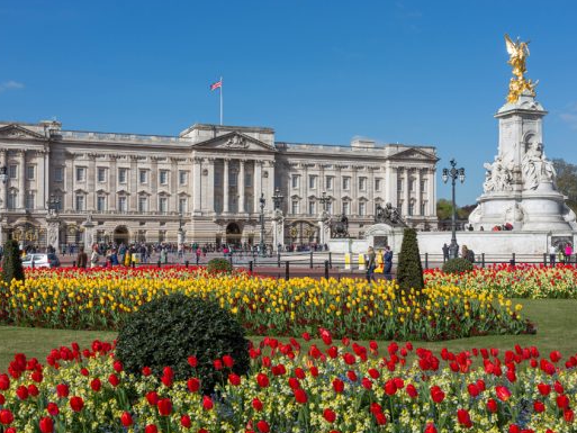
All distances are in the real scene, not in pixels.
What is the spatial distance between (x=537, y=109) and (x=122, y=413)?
37207 mm

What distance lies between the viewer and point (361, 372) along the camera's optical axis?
6.84 m

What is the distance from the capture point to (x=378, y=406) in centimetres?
505

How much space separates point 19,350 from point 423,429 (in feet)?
25.7

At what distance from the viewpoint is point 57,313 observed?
13.8m

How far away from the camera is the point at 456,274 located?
20.2 m

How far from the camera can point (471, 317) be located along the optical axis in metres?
12.6

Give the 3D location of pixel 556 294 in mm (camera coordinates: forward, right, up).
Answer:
(19092, 7229, -2097)

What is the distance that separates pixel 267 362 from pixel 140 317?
1324mm

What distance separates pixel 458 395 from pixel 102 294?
370 inches

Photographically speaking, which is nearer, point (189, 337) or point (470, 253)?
point (189, 337)

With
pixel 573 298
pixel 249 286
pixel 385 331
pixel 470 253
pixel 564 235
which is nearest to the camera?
pixel 385 331

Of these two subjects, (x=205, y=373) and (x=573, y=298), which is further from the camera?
(x=573, y=298)

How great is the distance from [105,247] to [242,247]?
32133 mm

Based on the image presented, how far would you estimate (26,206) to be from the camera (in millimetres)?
79302

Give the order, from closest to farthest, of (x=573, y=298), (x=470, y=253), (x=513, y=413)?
(x=513, y=413) < (x=573, y=298) < (x=470, y=253)

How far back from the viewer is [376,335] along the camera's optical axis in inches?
482

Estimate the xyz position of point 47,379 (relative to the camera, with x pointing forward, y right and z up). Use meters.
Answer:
(6.43, -2.22, -1.51)

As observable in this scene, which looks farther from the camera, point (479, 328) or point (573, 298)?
point (573, 298)

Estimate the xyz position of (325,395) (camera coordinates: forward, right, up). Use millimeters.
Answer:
(5846, 309, -1489)

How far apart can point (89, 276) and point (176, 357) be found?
542 inches

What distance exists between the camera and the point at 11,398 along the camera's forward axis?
5778 mm

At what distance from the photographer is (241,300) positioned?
13.7 m
